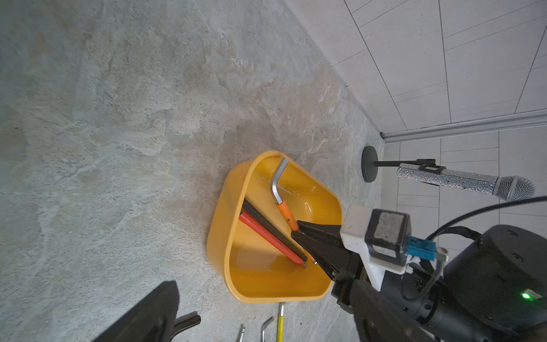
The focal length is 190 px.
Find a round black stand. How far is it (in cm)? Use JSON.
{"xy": [369, 157], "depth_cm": 60.9}
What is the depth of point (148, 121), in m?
0.191
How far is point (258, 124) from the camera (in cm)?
29.4
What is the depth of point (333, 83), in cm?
47.0
